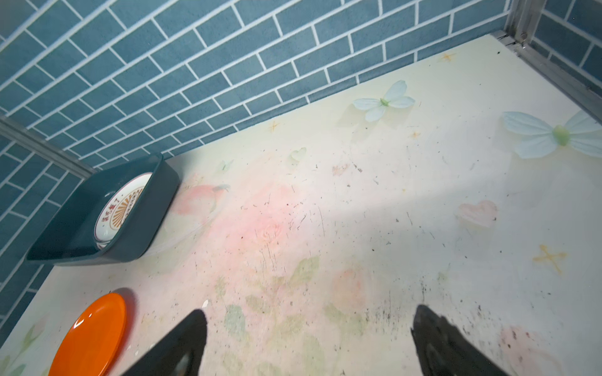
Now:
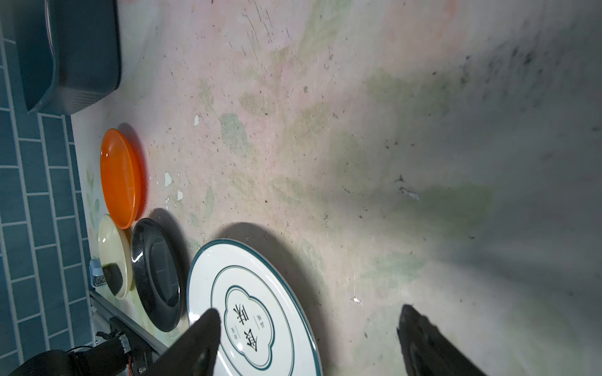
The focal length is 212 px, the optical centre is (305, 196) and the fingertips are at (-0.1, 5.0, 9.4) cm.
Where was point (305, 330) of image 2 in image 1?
out of view
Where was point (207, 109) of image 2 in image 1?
[218, 297]
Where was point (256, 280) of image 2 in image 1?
out of view
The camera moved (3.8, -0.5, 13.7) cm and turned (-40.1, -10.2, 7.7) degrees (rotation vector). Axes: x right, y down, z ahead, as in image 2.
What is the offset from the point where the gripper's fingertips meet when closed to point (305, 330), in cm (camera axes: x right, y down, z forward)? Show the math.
Match in image 1: out of view, so can't triangulate
Depth by eye ~ 15.8 cm
Right of the camera ~ -0.1 cm
Down from the camera ~ 9.4 cm
Offset = (right, down, depth) - fingertips = (-0.1, 9.4, 15.8) - (-0.1, 5.0, 9.4) = (0.0, 4.4, 6.4) cm
Between the fingers? no
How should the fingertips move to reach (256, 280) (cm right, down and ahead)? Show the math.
Match in image 1: out of view, so can't triangulate
Depth by eye ~ 19.8 cm
Right of the camera ~ -4.6 cm
Down from the camera ~ 7.4 cm
Offset = (right, down, depth) - fingertips = (-4.6, 7.4, 19.8) - (-0.1, 5.0, 9.4) = (-4.5, 2.4, 10.4) cm
Between the fingers? no
